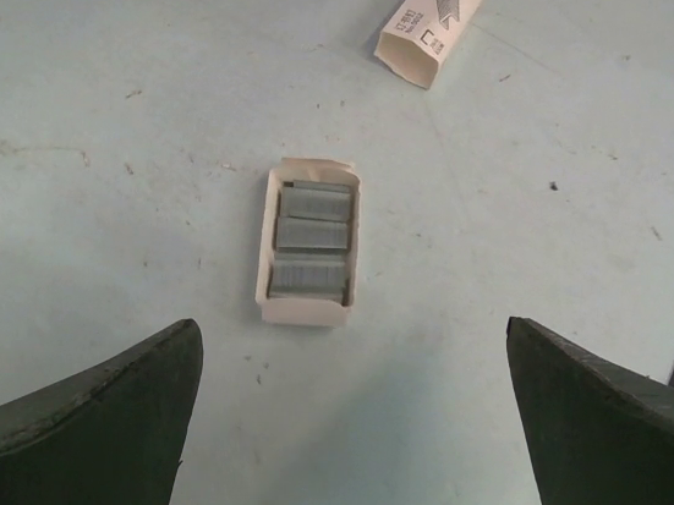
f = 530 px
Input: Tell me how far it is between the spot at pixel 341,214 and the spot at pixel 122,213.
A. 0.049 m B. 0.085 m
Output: B.
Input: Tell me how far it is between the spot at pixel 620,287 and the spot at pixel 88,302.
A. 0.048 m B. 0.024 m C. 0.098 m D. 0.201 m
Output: D.
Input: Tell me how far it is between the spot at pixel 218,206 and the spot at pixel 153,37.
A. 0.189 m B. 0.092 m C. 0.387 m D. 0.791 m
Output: B.
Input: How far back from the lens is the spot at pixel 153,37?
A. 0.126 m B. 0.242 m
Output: B.
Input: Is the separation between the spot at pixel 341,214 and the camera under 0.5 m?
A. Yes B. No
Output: A.
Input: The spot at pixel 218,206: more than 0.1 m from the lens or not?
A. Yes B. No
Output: A.
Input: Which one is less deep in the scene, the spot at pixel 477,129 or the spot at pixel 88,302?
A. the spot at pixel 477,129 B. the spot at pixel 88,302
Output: B.
